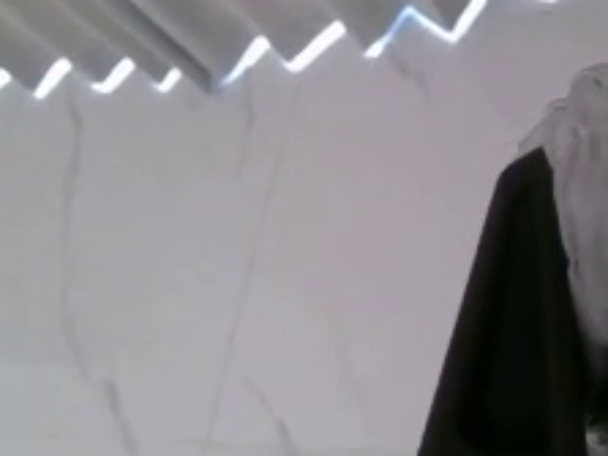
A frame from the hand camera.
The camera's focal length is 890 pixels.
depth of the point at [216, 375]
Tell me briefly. The camera sees the point at [216, 375] at a depth of 5.2ft.
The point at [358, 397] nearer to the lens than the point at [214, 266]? Yes.
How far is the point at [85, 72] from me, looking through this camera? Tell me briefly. The estimated depth of the point at [85, 72] from the camera is 6.9ft.
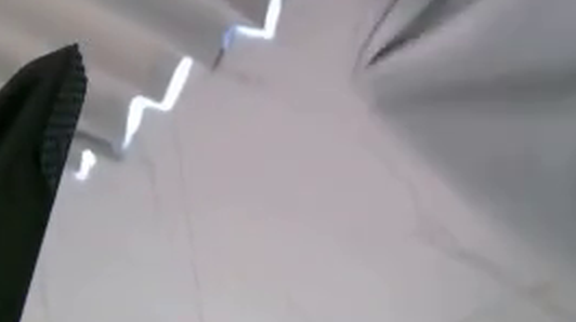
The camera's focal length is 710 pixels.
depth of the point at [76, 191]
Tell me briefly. The camera sees the point at [76, 191] at a depth of 6.3ft.
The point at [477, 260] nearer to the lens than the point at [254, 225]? Yes.
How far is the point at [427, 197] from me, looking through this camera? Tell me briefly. The estimated depth of the point at [427, 197] from the camera is 4.2ft.
